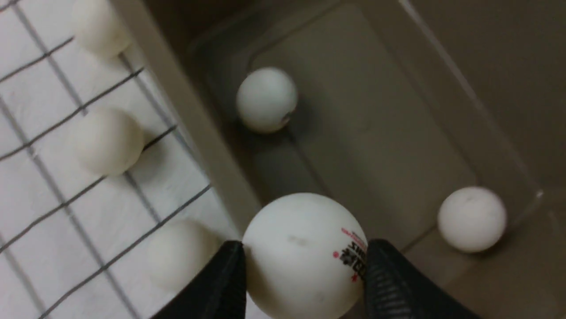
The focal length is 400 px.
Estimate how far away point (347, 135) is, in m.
0.280
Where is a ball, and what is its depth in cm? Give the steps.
Location: (472, 215)
Opposite edges: (446, 241), (498, 197)
Size in pixels = sqrt((498 - 446)^2 + (241 - 197)^2) = 68 px
True size ≈ 4.2 cm
Distance from the camera = focal length * true size / size in pixels = 400 * 4.2 / 68 = 24.7 cm
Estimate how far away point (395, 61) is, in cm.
29.4
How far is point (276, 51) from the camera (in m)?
0.287
